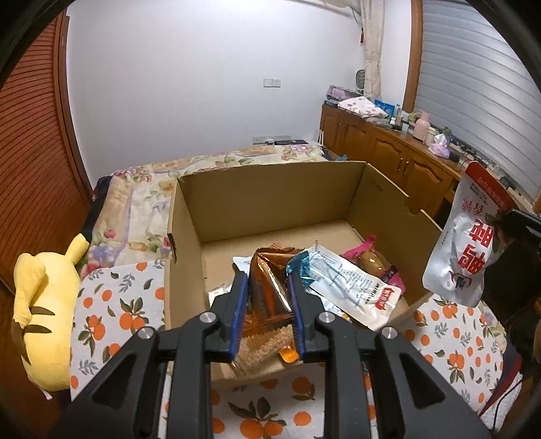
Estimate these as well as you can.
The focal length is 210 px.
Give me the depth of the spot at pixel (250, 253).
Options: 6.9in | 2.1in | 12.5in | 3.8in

12.5in

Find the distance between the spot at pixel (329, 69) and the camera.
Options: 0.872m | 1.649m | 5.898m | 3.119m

1.649m

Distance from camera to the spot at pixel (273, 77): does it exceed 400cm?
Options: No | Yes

No

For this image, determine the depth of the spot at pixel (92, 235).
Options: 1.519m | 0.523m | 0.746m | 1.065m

0.523m

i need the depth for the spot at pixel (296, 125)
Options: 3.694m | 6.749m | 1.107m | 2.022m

2.022m

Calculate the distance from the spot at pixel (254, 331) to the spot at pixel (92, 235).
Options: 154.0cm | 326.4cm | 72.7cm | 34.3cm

72.7cm

